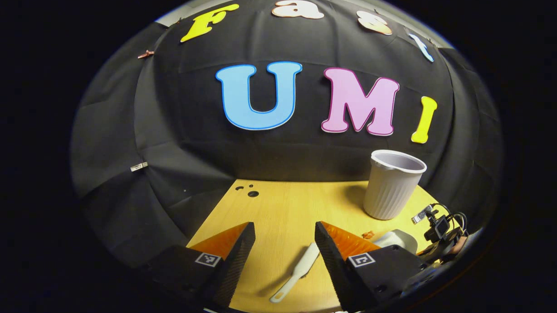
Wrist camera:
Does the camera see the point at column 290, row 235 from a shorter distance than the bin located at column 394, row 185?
no

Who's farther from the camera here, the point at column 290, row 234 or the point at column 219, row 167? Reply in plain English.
I'd go with the point at column 219, row 167.

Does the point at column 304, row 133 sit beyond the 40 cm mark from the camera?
yes

